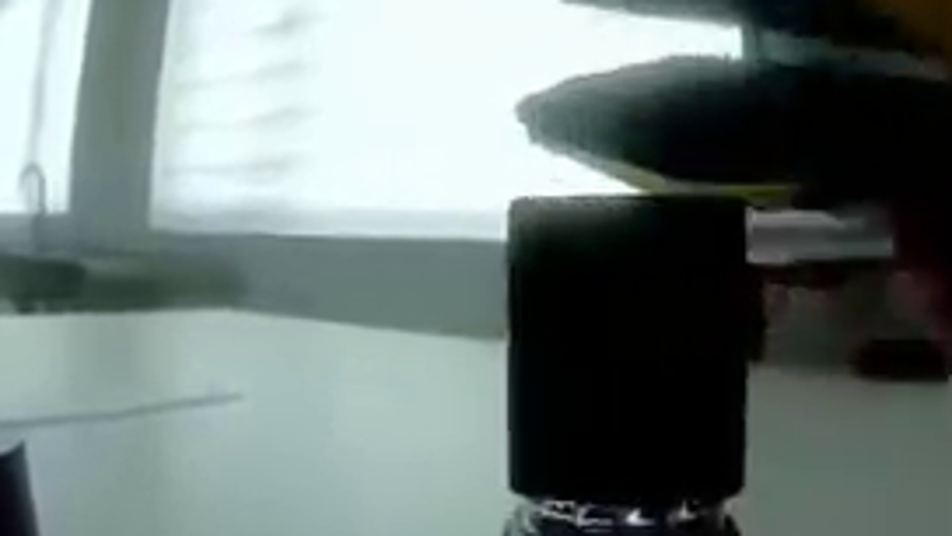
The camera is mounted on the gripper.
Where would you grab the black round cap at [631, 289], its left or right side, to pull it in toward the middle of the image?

Left.

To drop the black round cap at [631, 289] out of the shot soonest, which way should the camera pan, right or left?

Left.

